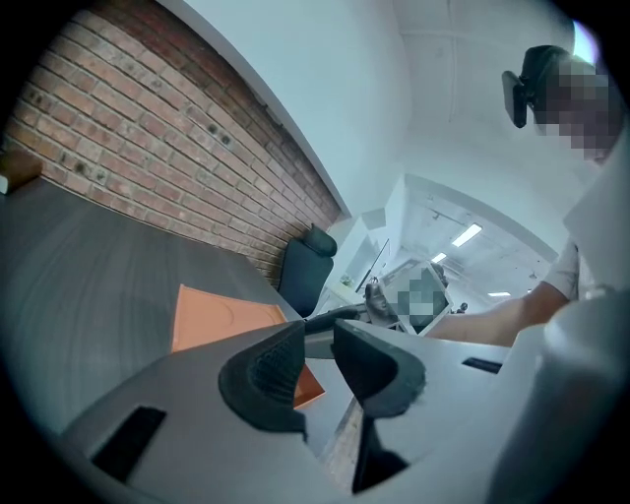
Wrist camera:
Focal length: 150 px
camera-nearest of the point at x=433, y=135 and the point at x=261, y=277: point at x=261, y=277
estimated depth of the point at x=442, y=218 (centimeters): 257.2
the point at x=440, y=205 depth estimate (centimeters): 230.5
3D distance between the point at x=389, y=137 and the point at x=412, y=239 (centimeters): 417.2
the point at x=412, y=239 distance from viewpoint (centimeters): 436.9
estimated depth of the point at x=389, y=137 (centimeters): 111.7
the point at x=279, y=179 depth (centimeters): 73.9
